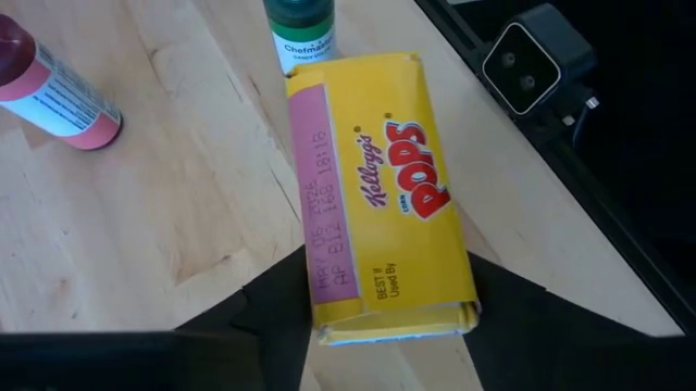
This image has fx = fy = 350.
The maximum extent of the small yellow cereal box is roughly 75 mm.
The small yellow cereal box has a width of 37 mm.
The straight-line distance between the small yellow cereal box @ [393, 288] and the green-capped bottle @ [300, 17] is 143 mm.
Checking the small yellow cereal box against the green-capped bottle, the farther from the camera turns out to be the green-capped bottle.
